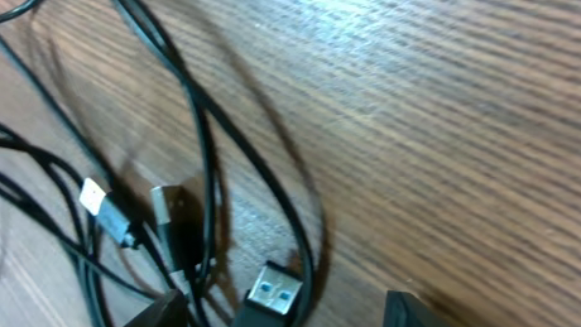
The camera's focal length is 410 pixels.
**What's the range from the camera to the spot at pixel (198, 261) in mm?**
Roughly 144mm

**The spot at pixel (134, 248) — depth in mm?**
Roughly 162mm

**Say the depth of the spot at pixel (159, 273). (in mm)**
Roughly 160mm

**How far is the spot at pixel (159, 273) to the spot at pixel (134, 248) in mm?**
Roughly 14mm

**Relative to the camera, is the spot at pixel (461, 75) farther off than the spot at pixel (140, 92)? Reply YES or NO.**
NO

